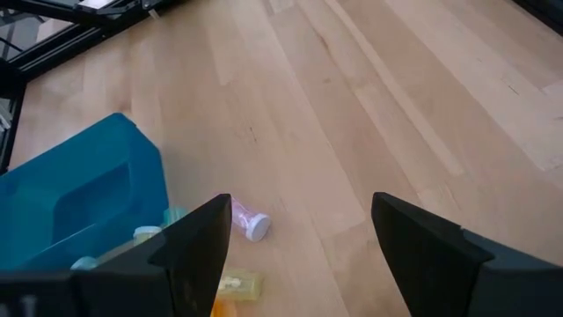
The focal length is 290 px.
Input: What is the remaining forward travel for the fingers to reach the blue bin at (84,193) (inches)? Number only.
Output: 9.3
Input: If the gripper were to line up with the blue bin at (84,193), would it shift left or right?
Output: left
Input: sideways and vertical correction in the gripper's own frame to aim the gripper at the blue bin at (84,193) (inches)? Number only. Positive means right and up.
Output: [-10.6, -4.6]
